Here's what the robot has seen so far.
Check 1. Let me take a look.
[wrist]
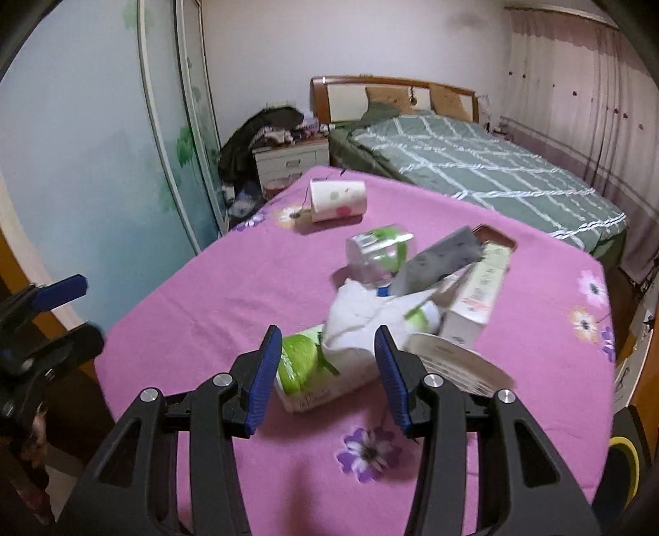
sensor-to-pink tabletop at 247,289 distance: 29.6 cm.
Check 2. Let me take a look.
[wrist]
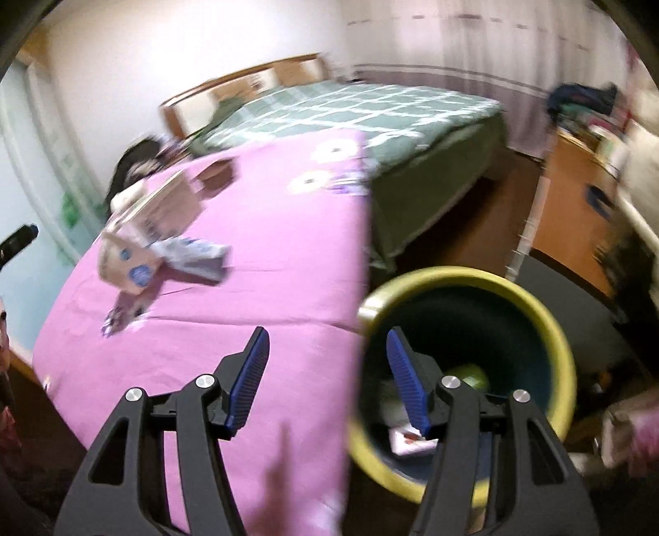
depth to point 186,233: 31.1 cm.
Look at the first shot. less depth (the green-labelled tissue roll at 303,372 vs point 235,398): Point 235,398.
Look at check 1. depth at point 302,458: 15.5 cm.
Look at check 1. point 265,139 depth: 168.3 cm.
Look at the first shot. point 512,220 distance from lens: 34.3 cm.
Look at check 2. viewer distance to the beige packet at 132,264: 21.0 cm.
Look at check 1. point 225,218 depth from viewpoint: 182.4 cm.
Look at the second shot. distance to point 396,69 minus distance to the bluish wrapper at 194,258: 202.3 cm.
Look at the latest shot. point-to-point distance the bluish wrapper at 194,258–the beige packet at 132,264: 7.5 cm.
